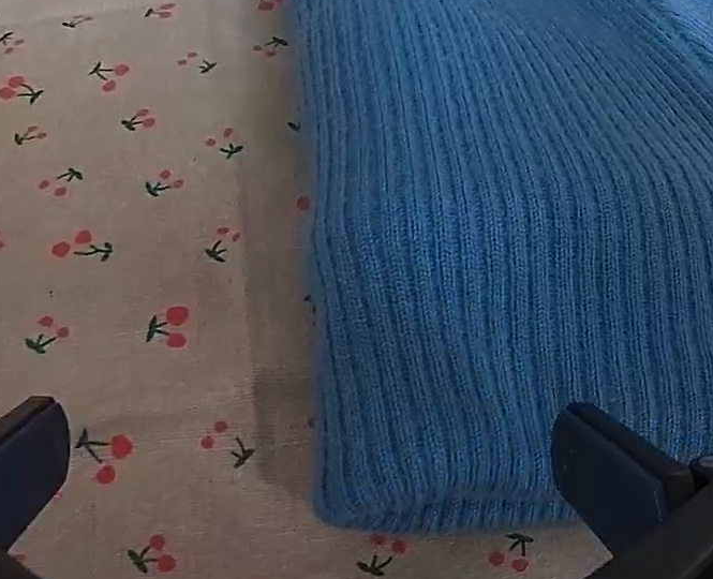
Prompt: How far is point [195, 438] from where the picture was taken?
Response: 0.204 metres

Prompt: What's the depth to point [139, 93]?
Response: 0.273 metres

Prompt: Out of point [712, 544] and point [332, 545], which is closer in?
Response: Point [712, 544]

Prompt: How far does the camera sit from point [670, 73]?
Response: 0.241 metres

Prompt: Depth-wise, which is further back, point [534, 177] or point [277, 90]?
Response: Point [277, 90]

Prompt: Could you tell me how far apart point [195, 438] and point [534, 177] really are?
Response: 0.111 metres

